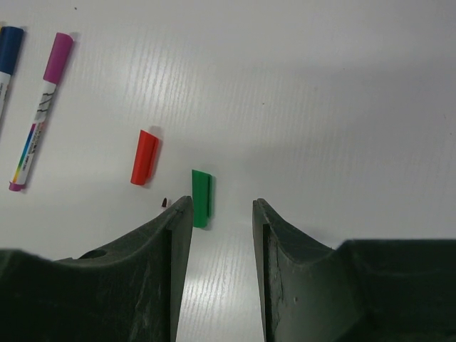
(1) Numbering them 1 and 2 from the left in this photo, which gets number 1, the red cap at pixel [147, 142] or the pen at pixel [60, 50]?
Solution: the pen
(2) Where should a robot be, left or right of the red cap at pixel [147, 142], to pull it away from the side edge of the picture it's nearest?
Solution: right
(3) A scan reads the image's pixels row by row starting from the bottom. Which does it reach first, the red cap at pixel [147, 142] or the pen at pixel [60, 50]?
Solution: the red cap
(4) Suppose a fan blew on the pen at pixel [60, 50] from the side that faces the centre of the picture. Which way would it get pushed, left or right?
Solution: left
